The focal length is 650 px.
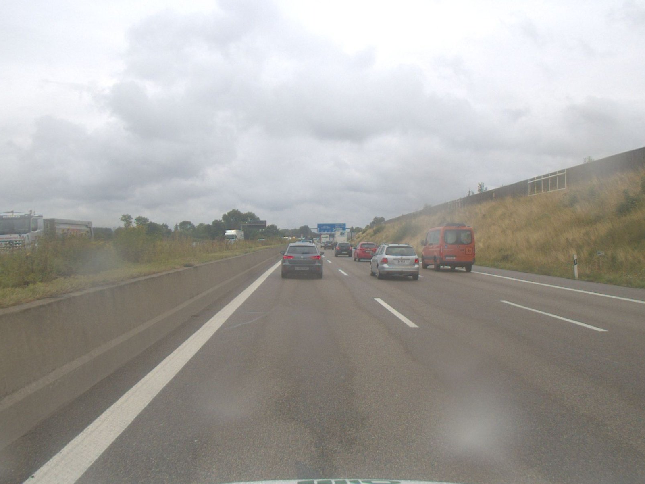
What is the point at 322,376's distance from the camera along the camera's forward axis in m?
7.49

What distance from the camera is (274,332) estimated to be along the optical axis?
10.9 m

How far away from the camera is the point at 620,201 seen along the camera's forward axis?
44605 millimetres

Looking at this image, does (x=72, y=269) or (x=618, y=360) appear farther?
(x=72, y=269)

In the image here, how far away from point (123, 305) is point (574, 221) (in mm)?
45866

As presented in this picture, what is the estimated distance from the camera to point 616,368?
8247mm

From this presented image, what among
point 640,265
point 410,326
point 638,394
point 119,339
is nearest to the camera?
point 638,394

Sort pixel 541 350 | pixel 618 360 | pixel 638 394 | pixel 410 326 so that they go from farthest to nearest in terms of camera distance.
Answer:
pixel 410 326, pixel 541 350, pixel 618 360, pixel 638 394

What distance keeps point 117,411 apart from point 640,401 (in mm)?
5033

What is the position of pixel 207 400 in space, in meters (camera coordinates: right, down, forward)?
(-1.12, 1.47, 6.31)

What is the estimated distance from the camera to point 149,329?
30.2ft

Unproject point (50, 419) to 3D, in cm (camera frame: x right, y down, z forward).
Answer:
(-228, 142, 544)

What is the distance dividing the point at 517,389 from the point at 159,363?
4.27m

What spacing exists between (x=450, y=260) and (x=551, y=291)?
12215 millimetres

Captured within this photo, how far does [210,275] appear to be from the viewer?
1624cm

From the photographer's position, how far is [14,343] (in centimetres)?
508

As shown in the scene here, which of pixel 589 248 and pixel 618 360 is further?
pixel 589 248

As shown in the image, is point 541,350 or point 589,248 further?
point 589,248

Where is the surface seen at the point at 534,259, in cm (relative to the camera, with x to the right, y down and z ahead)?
(1478, 118, 4565)

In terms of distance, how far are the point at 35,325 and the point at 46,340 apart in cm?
25

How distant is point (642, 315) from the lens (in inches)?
572

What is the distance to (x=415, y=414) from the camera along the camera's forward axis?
19.4 feet

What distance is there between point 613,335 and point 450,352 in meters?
4.01
